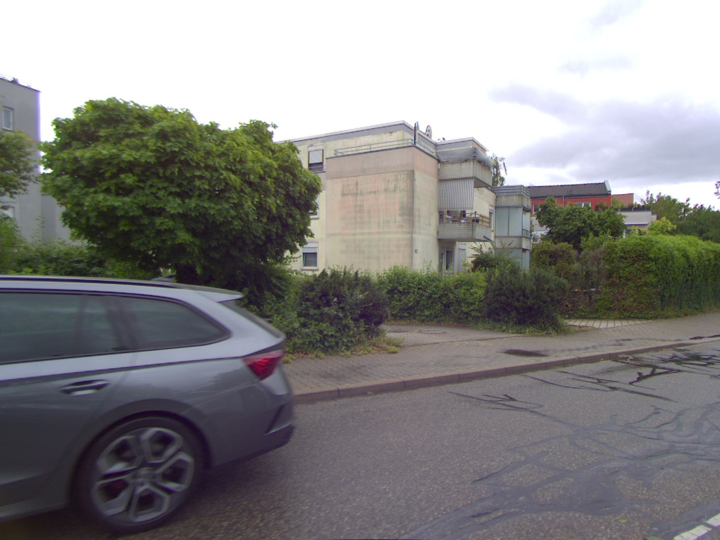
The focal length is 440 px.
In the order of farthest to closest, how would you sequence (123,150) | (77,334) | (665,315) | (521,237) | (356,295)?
(521,237)
(665,315)
(356,295)
(123,150)
(77,334)

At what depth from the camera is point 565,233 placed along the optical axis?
31239 mm

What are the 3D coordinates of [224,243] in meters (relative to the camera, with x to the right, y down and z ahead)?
(-2.20, -0.42, 7.33)

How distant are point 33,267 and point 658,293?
61.6ft

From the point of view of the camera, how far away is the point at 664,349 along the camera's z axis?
924 centimetres

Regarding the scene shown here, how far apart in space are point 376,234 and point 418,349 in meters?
12.0

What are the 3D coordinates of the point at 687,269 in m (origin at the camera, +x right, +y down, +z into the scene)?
(13.60, -0.03, 17.79)

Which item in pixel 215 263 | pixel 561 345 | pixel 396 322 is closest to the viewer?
pixel 215 263

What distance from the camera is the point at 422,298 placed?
14046 millimetres

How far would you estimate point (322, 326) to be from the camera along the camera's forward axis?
3.41m

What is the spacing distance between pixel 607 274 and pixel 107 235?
52.1ft

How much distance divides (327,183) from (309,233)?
12.6 metres

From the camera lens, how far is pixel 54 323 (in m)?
2.87

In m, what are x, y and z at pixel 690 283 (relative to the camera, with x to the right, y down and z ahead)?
(14.61, 0.58, 18.88)

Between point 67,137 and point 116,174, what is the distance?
115 centimetres

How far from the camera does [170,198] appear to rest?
679cm

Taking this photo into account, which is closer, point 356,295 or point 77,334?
point 77,334

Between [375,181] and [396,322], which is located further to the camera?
[375,181]

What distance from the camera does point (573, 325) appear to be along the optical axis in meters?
12.4

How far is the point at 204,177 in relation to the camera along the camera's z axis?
22.5 feet

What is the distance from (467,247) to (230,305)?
2418 cm

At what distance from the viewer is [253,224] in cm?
732
